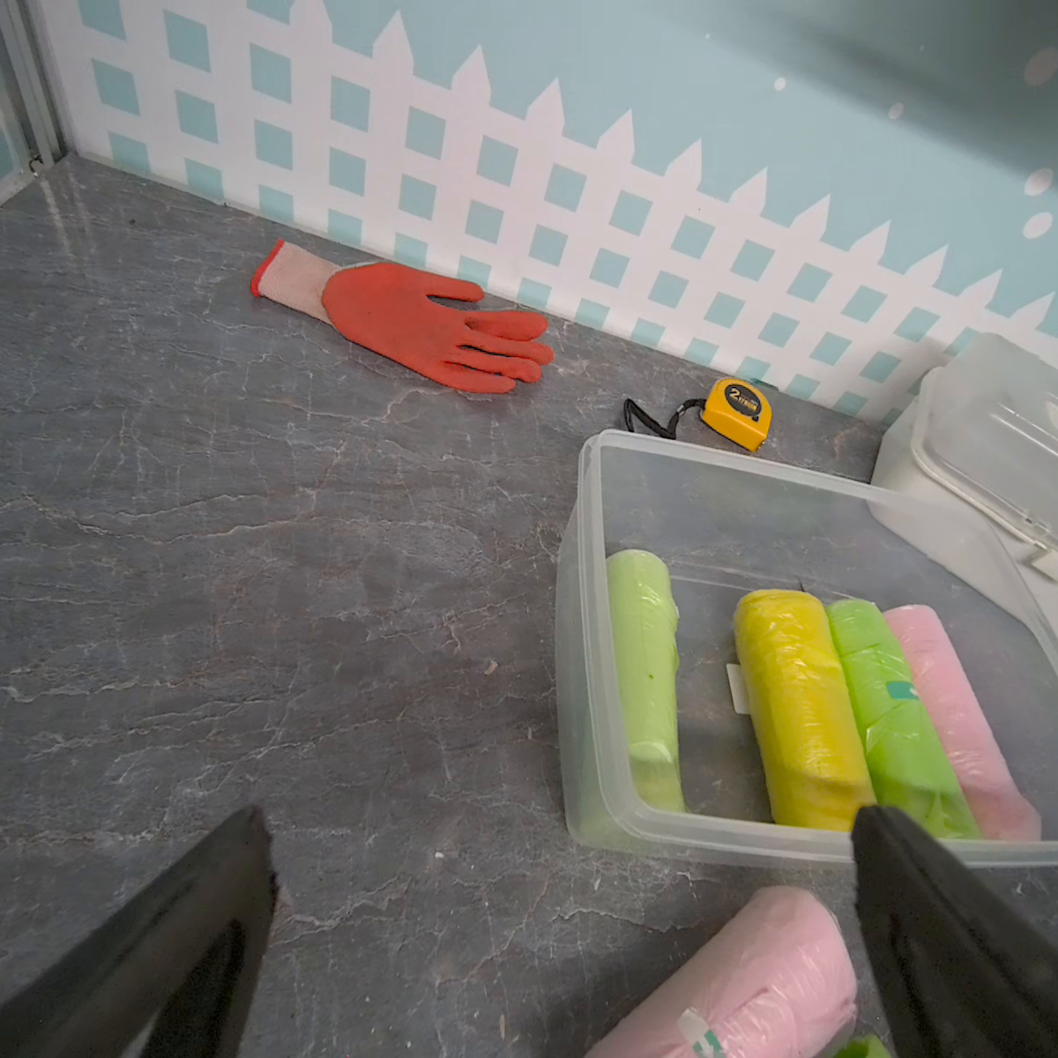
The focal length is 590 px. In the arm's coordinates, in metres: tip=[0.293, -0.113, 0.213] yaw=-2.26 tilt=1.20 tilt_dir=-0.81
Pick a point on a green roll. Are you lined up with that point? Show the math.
Green roll: at (914, 780)
Going straight down, the gripper lands at: (405, 975)
Error right in the picture ≈ 0.252 m
Error up in the picture ≈ 0.082 m
Picture right, in the arm's axes = (cos(yaw), sin(yaw)) = (cos(-2.26), sin(-2.26)) = (-0.636, -0.772)
Picture up, in the arm's axes = (-sin(yaw), cos(yaw)) = (0.772, -0.636)
Move = error right × picture right + error up × picture up = 0.252 × (-0.636, -0.772) + 0.082 × (0.772, -0.636) = (-0.097, -0.247) m
New position = tip + move = (0.293, -0.113) + (-0.097, -0.247) = (0.196, -0.360) m
Length of the move = √((-0.097)² + (-0.247)²) = 0.265 m
Lined up (within 0.02 m)? 0.265 ≥ 0.02, so no
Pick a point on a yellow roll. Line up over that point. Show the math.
Yellow roll: at (786, 648)
Going straight down, the gripper lands at: (405, 975)
Error right in the picture ≈ 0.185 m
Error up in the picture ≈ 0.142 m
Picture right, in the arm's axes = (cos(yaw), sin(yaw)) = (cos(-2.26), sin(-2.26)) = (-0.636, -0.772)
Picture up, in the arm's axes = (-sin(yaw), cos(yaw)) = (0.772, -0.636)
Move = error right × picture right + error up × picture up = 0.185 × (-0.636, -0.772) + 0.142 × (0.772, -0.636) = (-0.008, -0.233) m
New position = tip + move = (0.293, -0.113) + (-0.008, -0.233) = (0.285, -0.346) m
Length of the move = √((-0.008)² + (-0.233)²) = 0.233 m
Lined up to begin with (within 0.02 m)? 0.233 ≥ 0.02, so no
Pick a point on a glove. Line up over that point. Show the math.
Glove: at (468, 350)
Going straight down, the gripper lands at: (405, 975)
Error right in the picture ≈ -0.016 m (as if seen from straight overhead; perspective puts the point's pixel right of the landing spot)
Error up in the picture ≈ 0.368 m
Picture right, in the arm's axes = (cos(yaw), sin(yaw)) = (cos(-2.26), sin(-2.26)) = (-0.636, -0.772)
Picture up, in the arm's axes = (-sin(yaw), cos(yaw)) = (0.772, -0.636)
Move = error right × picture right + error up × picture up = -0.016 × (-0.636, -0.772) + 0.368 × (0.772, -0.636) = (0.294, -0.222) m
New position = tip + move = (0.293, -0.113) + (0.294, -0.222) = (0.587, -0.335) m
Length of the move = √(0.294² + (-0.222)²) = 0.368 m
Lined up to begin with (within 0.02 m)? 0.368 ≥ 0.02, so no
